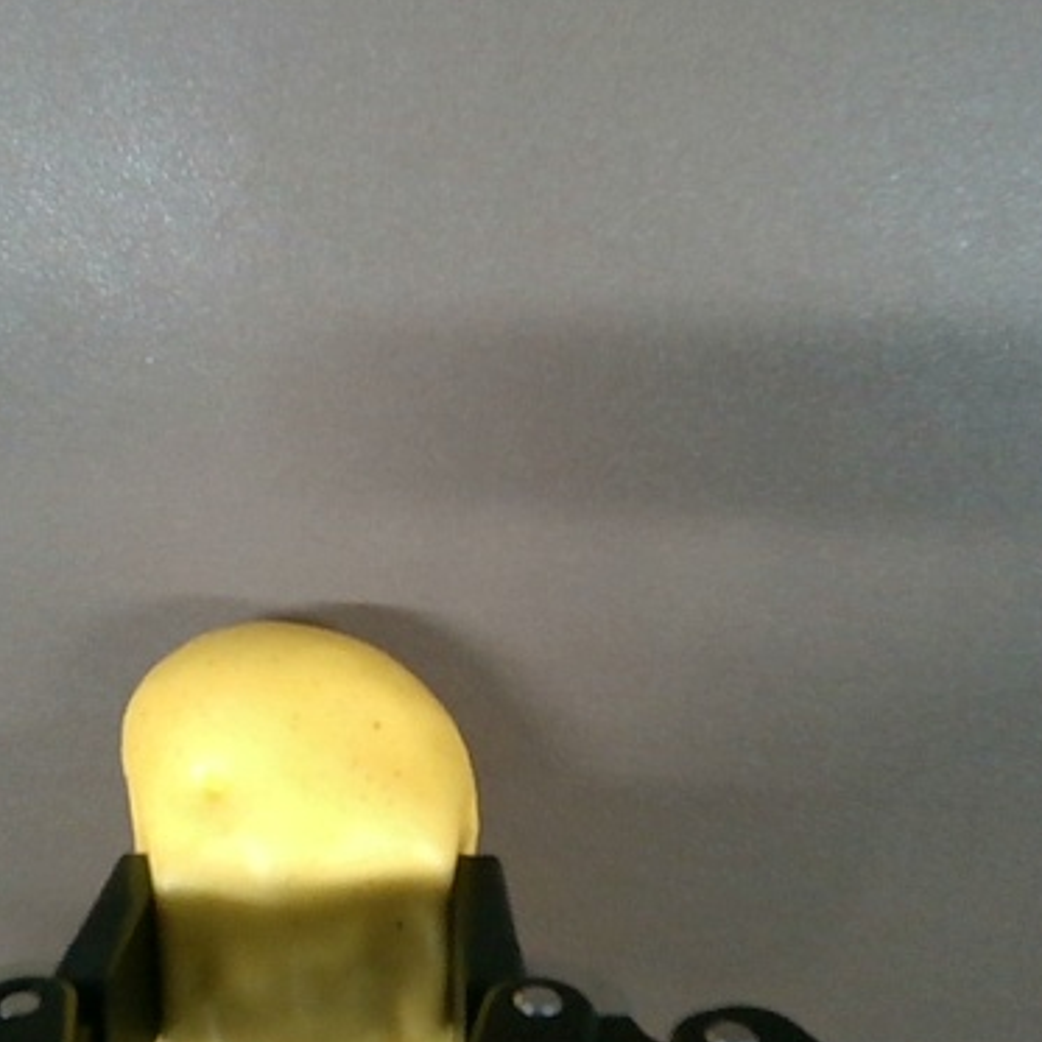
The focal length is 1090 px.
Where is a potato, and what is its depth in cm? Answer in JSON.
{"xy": [297, 766], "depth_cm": 14.6}
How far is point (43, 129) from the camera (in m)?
0.16
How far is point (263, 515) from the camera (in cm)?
17.2
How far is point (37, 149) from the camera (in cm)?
16.2
